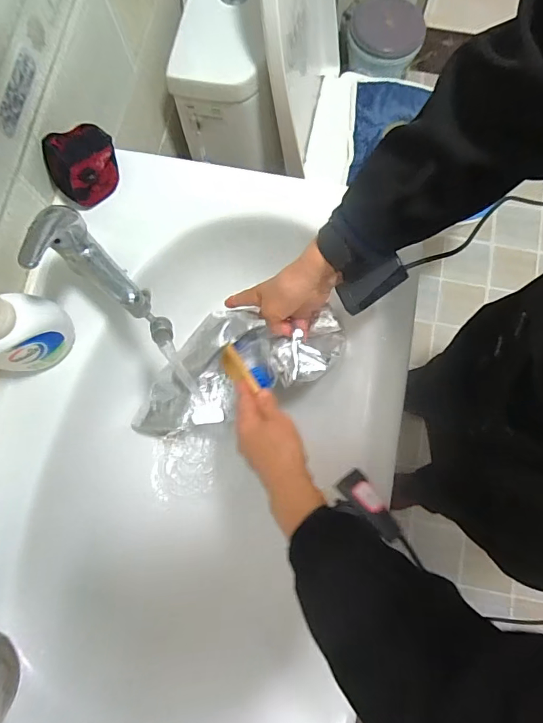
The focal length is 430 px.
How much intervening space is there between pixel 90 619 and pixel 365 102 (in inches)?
44.80

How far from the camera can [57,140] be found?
1.723 feet

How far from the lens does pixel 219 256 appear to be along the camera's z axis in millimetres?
636

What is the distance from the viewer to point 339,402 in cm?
53.1

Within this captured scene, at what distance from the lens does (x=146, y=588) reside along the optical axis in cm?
55.2

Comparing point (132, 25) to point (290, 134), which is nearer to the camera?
point (132, 25)

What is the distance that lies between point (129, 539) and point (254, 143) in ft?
2.423

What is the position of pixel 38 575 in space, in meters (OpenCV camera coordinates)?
(-0.275, 0.254, 0.508)

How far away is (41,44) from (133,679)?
2.390ft

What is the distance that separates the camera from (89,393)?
1.934 ft

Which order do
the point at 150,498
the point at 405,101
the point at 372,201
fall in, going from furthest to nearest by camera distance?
the point at 405,101
the point at 150,498
the point at 372,201

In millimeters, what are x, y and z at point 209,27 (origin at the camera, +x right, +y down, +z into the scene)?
(-104, -567, 763)

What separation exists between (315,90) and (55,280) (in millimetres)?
939

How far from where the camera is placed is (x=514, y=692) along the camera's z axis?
0.236m

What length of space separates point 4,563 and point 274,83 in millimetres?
832

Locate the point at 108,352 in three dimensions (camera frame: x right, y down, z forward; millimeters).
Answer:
(-220, -11, 593)

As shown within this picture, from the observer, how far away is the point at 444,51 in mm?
1679

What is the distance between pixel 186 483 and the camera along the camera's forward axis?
25.33 inches

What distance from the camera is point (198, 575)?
581 mm

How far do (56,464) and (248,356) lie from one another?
0.287 metres

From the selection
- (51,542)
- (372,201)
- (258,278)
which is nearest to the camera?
(372,201)

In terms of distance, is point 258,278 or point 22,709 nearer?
point 22,709
